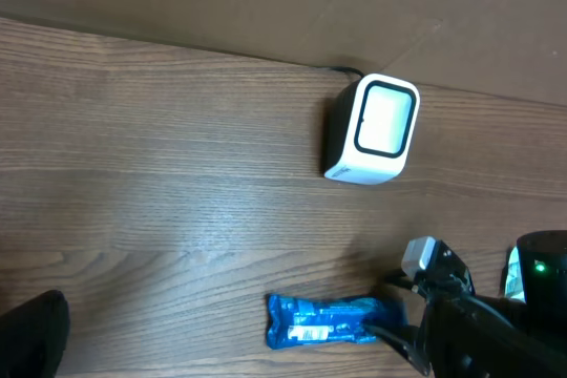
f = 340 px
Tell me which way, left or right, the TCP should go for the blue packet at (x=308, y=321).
The blue packet at (x=308, y=321)? right.
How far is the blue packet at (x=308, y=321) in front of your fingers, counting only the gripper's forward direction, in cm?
Around 22.1 cm forward.
